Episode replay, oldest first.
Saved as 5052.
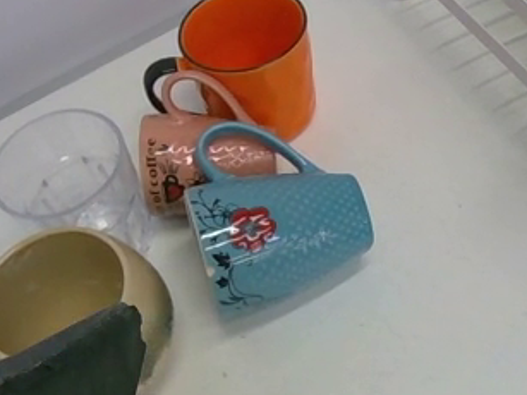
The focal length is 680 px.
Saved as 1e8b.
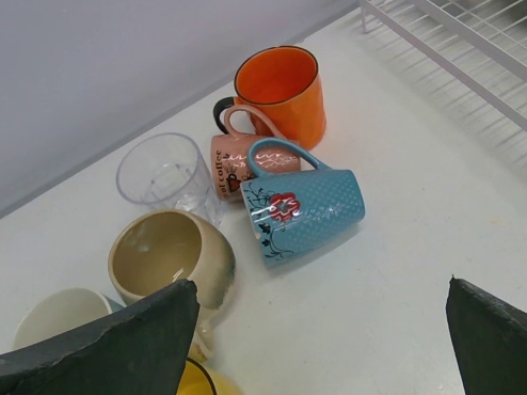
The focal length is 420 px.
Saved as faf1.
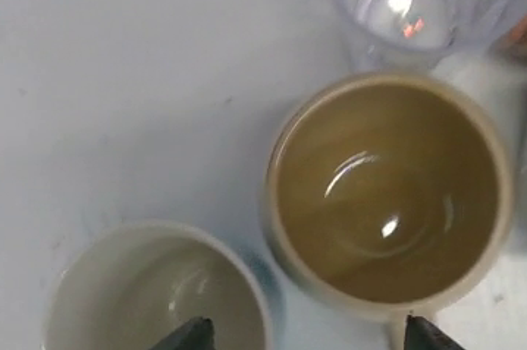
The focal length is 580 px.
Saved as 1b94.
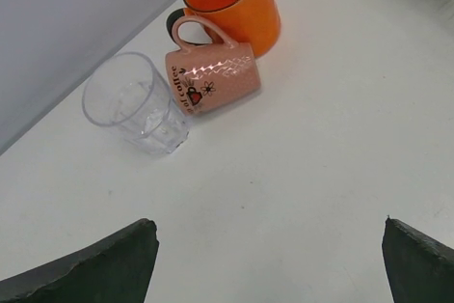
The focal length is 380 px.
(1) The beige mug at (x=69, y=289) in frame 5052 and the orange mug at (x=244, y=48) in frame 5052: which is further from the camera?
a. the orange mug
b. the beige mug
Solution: a. the orange mug
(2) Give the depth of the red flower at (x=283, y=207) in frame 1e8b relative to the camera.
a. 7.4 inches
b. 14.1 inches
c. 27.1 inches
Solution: b. 14.1 inches
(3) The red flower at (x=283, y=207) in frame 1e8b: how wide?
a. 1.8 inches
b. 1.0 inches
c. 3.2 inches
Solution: b. 1.0 inches
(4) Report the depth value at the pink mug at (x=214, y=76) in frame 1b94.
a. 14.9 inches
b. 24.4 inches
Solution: a. 14.9 inches
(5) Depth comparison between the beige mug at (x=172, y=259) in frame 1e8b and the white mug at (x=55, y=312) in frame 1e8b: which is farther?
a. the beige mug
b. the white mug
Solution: a. the beige mug
